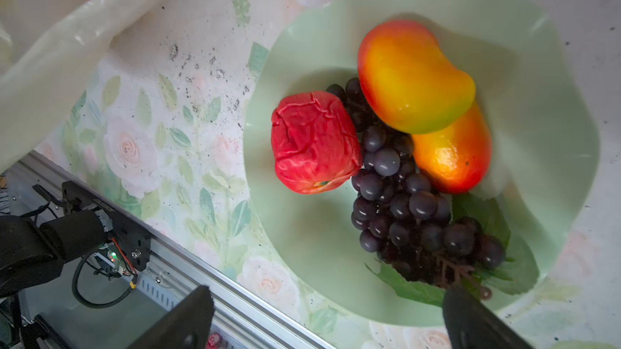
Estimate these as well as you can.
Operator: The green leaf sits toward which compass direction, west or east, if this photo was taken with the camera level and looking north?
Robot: east
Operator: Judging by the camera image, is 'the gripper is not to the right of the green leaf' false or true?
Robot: true
